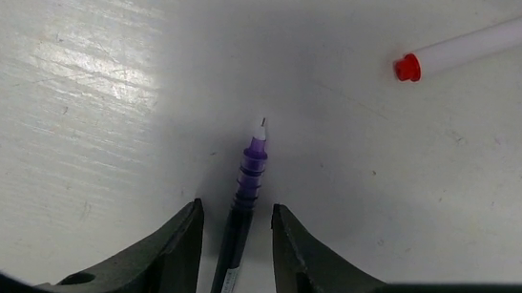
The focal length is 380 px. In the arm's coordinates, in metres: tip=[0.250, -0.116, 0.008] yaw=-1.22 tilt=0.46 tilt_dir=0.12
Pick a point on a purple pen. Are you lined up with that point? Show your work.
Purple pen: pixel (255, 156)
Spot straight below the gripper: (237, 211)
Error right in the image: about 0.007 m
Error up in the image: about 0.023 m
Image right, in the arm's axes = (cos(yaw), sin(yaw)) = (cos(-1.22), sin(-1.22)) = (0.344, -0.939)
Image up, in the arm's axes = (-sin(yaw), cos(yaw)) = (0.939, 0.344)
Move = error right * image right + error up * image up = 0.007 * (0.344, -0.939) + 0.023 * (0.939, 0.344) = (0.024, 0.001) m
New position = tip + move = (0.250, -0.116) + (0.024, 0.001) = (0.274, -0.115) m
Distance to move = sqrt(0.024^2 + 0.001^2) = 0.024 m
Lined up (within 0.02 m)? 0.024 >= 0.02, so no
